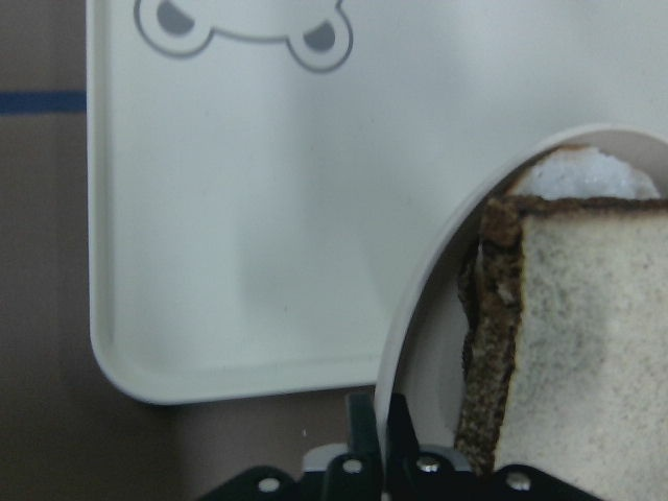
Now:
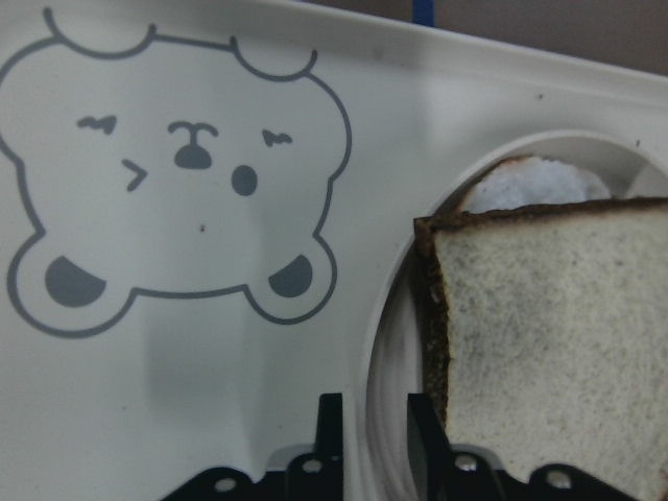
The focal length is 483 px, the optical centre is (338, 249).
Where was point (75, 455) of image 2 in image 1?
[173, 247]
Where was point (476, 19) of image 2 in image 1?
out of view
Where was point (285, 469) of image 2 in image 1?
on the gripper
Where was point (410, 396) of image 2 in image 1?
on the gripper
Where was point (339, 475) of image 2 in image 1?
on the gripper
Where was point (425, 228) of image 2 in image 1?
moved
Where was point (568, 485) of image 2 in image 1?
on the gripper
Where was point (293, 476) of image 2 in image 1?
on the gripper
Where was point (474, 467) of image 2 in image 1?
on the gripper
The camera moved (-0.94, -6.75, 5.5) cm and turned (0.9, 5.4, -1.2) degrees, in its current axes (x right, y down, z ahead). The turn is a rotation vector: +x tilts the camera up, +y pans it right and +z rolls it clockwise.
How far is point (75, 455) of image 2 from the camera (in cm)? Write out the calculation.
Same point in image 1: (173, 247)
Lens distortion: small
Corrected for the turn = (173, 247) rotated by (-0.9, -5.4, 1.2) degrees = (120, 251)
Shift in y = 251 - 455 = -204 px
Pixels from centre = 251 - 249 = 2 px
Depth = (focal length * move down - pixels from centre * move ahead) / shift = (483 * (-6.75) - 2 * 5.5) / (-204) = (-3260.25 - 11) / (-204) = -3271.25 / (-204) = 16.0 cm
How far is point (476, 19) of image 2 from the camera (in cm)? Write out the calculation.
Same point in image 1: out of view, so can't triangulate
Estimated depth: about 20.3 cm
